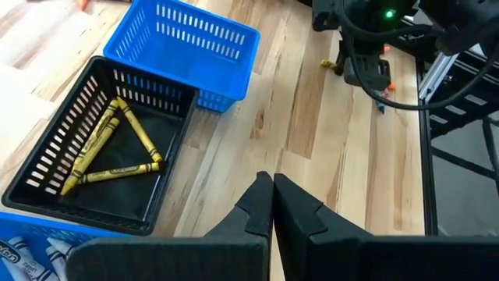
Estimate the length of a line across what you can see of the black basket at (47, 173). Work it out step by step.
Real size: about 15.6 cm
Opposite edges: (74, 221), (128, 66)
Size in pixels = sqrt((128 - 74)^2 + (221 - 66)^2) = 164 px
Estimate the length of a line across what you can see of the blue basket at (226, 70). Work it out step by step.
Real size: about 15.3 cm
Opposite edges: (117, 26), (250, 75)
Size in pixels = sqrt((250 - 117)^2 + (75 - 26)^2) = 142 px
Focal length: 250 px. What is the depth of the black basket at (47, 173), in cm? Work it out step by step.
Depth = focal length * real size / size in pixels = 250 * 15.6 / 164 = 23.8 cm
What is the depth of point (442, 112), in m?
0.59
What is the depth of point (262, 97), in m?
0.36
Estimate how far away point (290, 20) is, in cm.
44.4
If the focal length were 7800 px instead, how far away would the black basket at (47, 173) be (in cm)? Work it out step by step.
Depth = focal length * real size / size in pixels = 7800 * 15.6 / 164 = 742.0 cm
